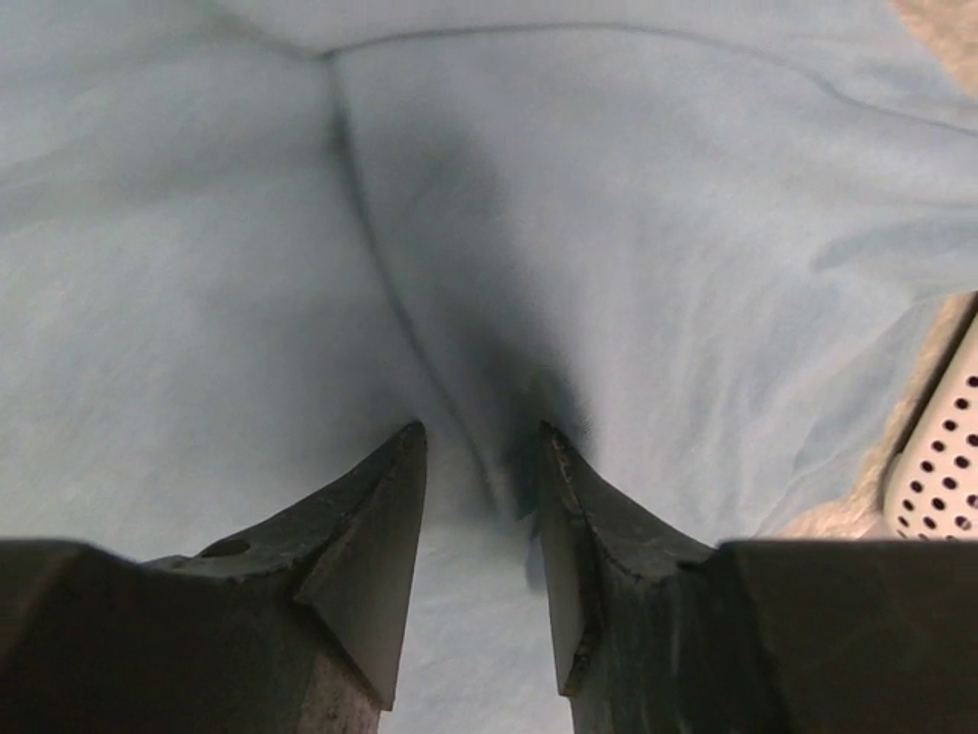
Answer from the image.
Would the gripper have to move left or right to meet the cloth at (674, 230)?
Right

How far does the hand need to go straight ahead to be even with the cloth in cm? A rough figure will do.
5 cm

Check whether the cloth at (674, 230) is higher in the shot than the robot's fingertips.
Yes

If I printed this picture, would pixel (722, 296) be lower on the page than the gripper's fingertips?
No

